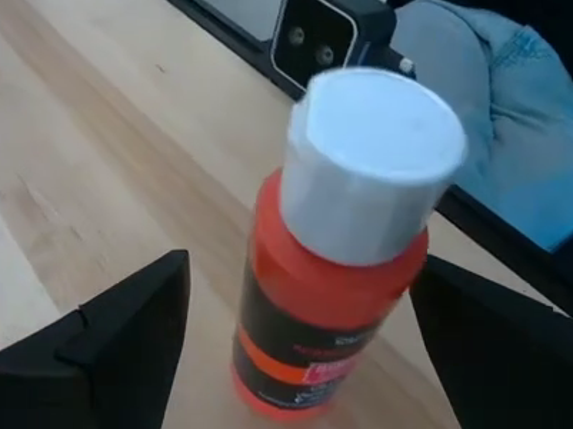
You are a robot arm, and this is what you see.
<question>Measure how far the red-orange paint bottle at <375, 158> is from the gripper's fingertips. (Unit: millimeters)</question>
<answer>The fingertips are 50 mm from the red-orange paint bottle at <375, 158>.</answer>
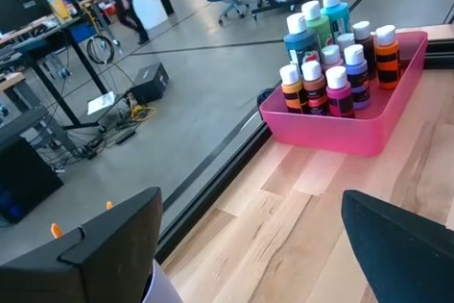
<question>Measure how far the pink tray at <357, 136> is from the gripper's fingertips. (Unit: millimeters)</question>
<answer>The fingertips are 337 mm from the pink tray at <357, 136>.</answer>
